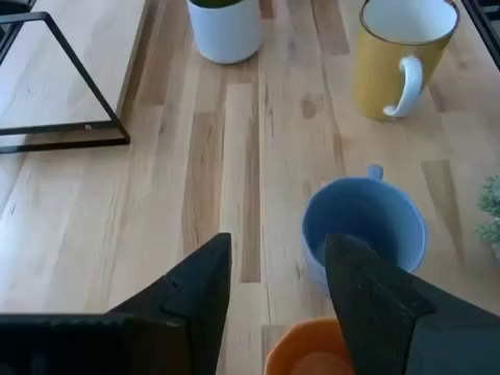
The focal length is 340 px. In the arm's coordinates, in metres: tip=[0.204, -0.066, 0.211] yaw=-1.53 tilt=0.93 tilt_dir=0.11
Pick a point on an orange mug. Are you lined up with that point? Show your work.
Orange mug: at (307, 352)
Spot straight below the gripper: (289, 336)
Error right in the image ≈ 0.015 m
Error up in the image ≈ -0.003 m
Image right, in the arm's axes = (cos(yaw), sin(yaw)) = (cos(-1.53), sin(-1.53)) = (0.041, -0.999)
Image up, in the arm's axes = (-sin(yaw), cos(yaw)) = (0.999, 0.041)
Move = error right · image right + error up · image up = 0.015 · (0.041, -0.999) + (-0.003) · (0.999, 0.041) = (-0.002, -0.015) m
Target = tip + move = (0.204, -0.066) + (-0.002, -0.015) = (0.202, -0.081) m
Length of the move = √((-0.002)² + (-0.015)²) = 0.015 m
Lined up (within 0.02 m)? 0.015 < 0.02, so yes
